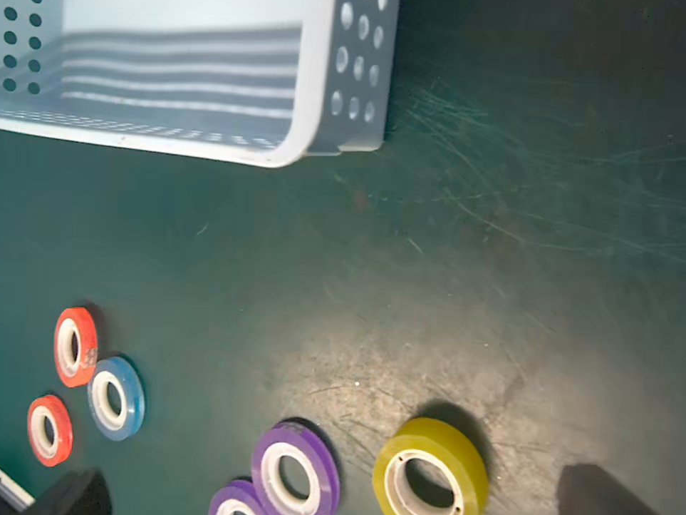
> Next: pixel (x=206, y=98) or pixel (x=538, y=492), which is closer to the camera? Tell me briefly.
Should be pixel (x=538, y=492).
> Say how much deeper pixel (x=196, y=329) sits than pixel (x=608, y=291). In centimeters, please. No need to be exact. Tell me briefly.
It's 11 cm deeper.
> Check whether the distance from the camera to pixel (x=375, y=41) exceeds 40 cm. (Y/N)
N
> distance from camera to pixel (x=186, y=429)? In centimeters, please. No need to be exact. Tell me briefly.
I'd say 31 cm.
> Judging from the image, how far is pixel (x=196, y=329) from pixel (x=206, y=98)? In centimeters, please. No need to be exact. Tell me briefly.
Straight line: 13 cm.
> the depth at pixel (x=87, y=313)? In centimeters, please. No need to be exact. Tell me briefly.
It's about 35 cm away.
